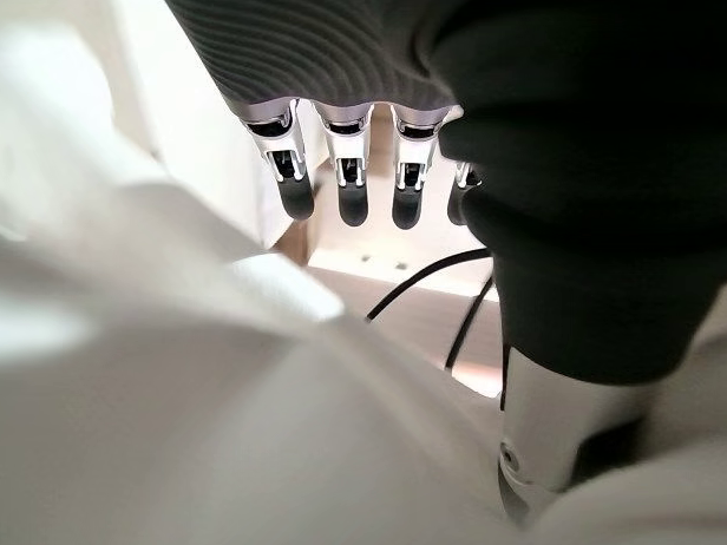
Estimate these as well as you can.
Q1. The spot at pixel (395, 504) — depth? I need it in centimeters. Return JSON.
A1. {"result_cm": 11.8}

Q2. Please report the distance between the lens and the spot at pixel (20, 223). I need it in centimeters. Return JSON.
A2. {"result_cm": 15.7}

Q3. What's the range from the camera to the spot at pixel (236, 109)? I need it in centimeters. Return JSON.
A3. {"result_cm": 10.8}

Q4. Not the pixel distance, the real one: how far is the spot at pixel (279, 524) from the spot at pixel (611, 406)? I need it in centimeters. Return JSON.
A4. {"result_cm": 10.5}

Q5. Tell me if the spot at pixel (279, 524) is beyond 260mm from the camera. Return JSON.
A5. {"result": false}

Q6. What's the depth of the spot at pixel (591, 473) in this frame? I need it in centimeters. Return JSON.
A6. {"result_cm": 7.9}

